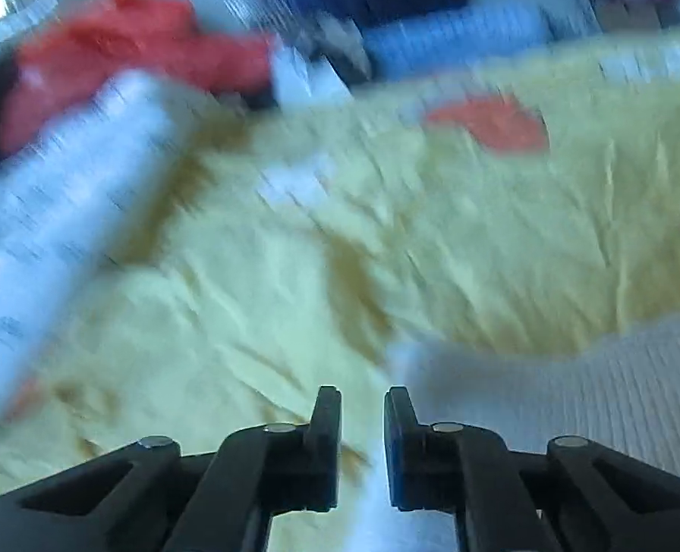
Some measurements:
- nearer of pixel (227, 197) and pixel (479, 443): pixel (479, 443)
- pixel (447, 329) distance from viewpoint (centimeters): 26.0
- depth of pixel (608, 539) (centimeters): 6.2
